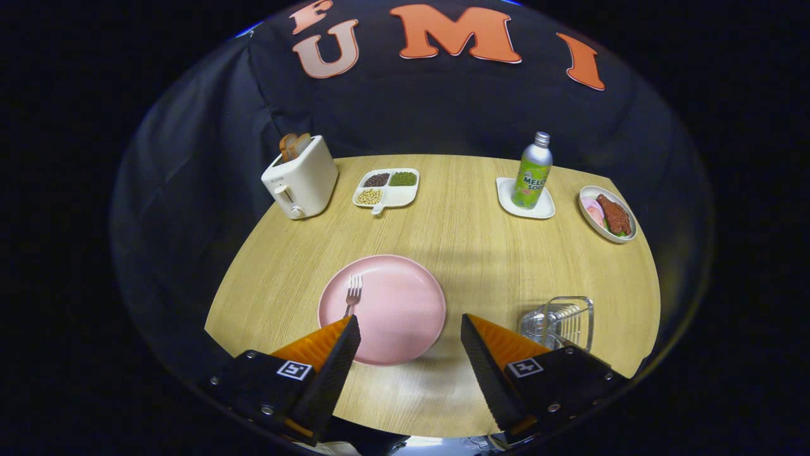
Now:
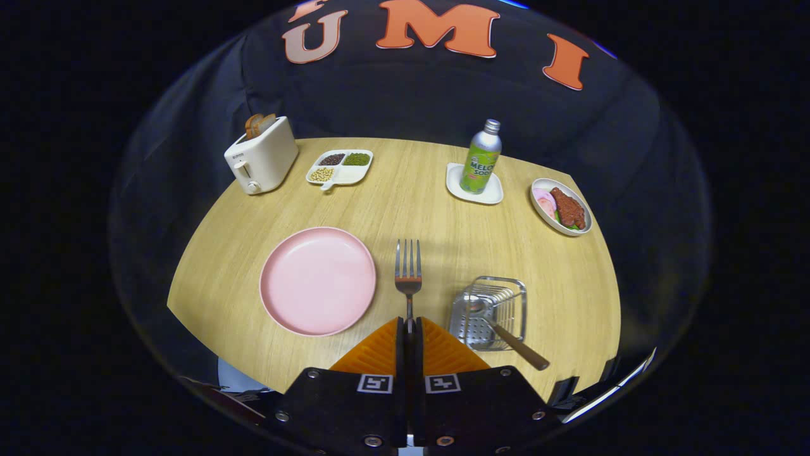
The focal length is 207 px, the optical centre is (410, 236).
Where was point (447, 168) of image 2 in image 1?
[497, 183]
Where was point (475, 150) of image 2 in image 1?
[528, 165]
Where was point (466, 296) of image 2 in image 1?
[534, 315]
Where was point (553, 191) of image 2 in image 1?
[599, 198]
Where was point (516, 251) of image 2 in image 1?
[573, 264]
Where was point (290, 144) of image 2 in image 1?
[329, 164]
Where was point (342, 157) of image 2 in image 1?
[386, 177]
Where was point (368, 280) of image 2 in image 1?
[436, 308]
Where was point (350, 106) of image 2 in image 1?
[384, 122]
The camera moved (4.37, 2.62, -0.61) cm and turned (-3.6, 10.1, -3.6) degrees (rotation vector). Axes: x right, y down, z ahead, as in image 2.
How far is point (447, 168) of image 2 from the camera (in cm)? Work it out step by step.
In image 1: (497, 183)
Lens distortion: too large to triangulate
Depth by eye ~ 47.8 cm
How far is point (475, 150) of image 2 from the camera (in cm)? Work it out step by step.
In image 1: (528, 165)
Lens distortion: too large to triangulate
Depth by eye ~ 34.0 cm
